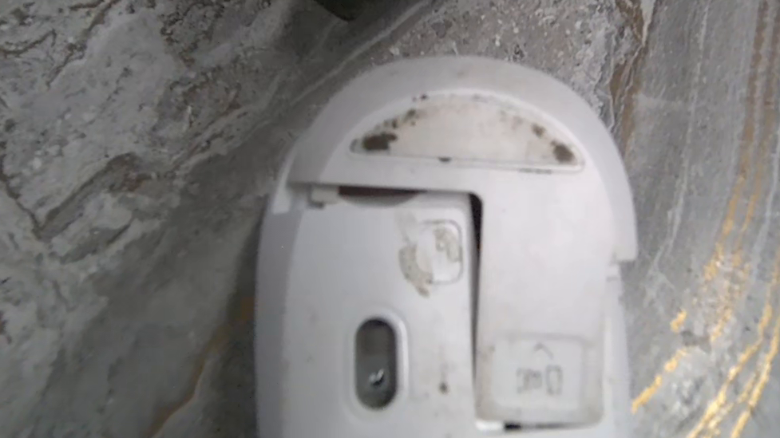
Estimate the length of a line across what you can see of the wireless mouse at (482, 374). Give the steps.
Real size ≈ 5.5 cm
Opposite edges: (256, 374), (627, 374)
Size in pixels = 627 - 256 = 371 px
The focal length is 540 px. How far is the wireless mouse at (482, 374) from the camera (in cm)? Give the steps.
Depth = focal length × real size / size in pixels = 540 × 5.5 / 371 = 8.0 cm
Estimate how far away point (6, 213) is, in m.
0.121
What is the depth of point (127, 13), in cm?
14.6
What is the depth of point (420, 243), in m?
0.081
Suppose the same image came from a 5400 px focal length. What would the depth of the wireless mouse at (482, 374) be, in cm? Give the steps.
Depth = focal length × real size / size in pixels = 5400 × 5.5 / 371 = 80.1 cm
